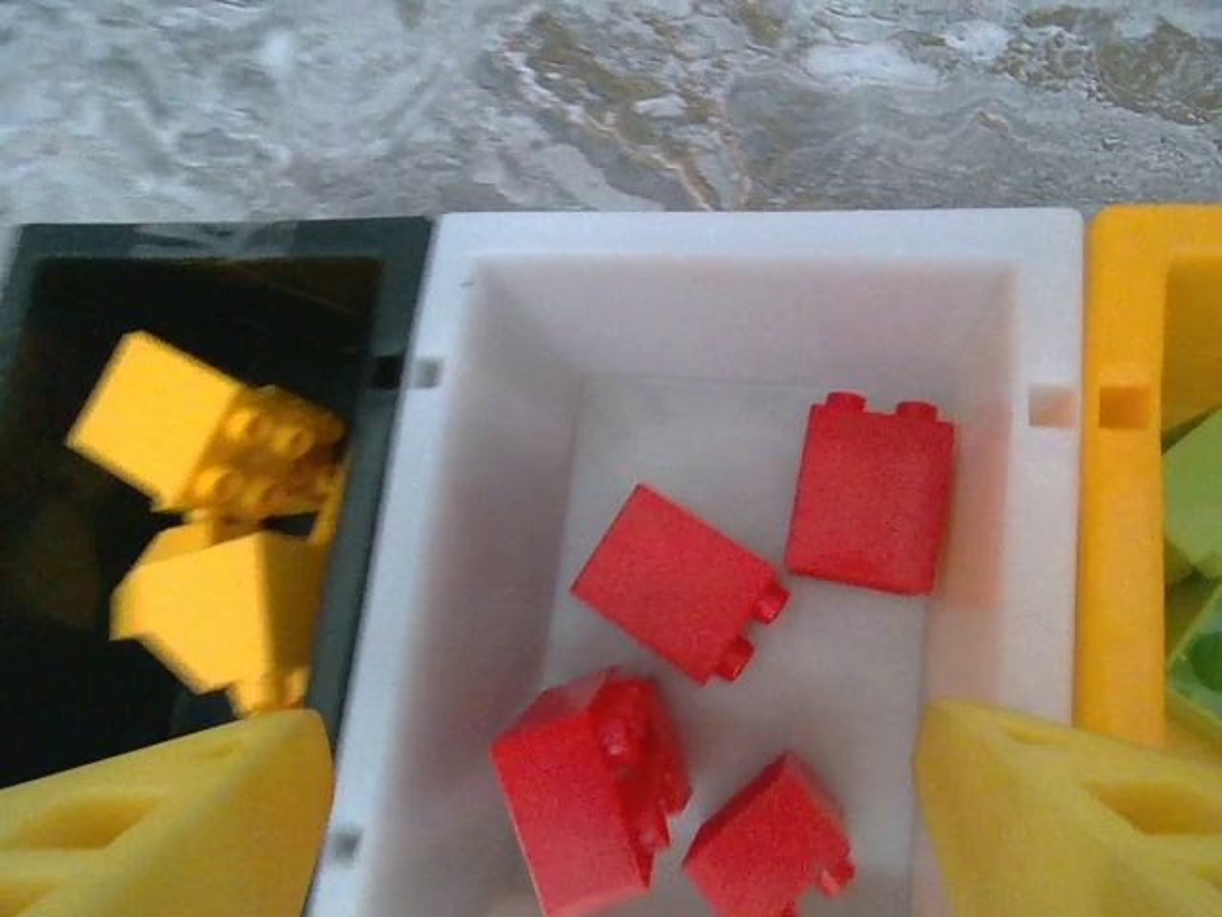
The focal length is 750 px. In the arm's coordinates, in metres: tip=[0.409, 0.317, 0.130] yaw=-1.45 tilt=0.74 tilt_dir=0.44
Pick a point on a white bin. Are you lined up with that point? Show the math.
White bin: at (480, 258)
Going straight down, the gripper lands at: (735, 693)
Gap right in the image ≈ -0.037 m
Gap up in the image ≈ 0.088 m
Image right, in the arm's axes = (cos(yaw), sin(yaw)) = (cos(-1.45), sin(-1.45)) = (0.121, -0.993)
Image up, in the arm's axes = (-sin(yaw), cos(yaw)) = (0.993, 0.121)
Move = gap right * image right + gap up * image up = -0.037 * (0.121, -0.993) + 0.088 * (0.993, 0.121) = (0.083, 0.047) m
Target = tip + move = (0.409, 0.317) + (0.083, 0.047) = (0.492, 0.364) m
Distance to move = sqrt(0.083^2 + 0.047^2) = 0.095 m
Lined up (within 0.02 m)? 0.095 >= 0.02, so no
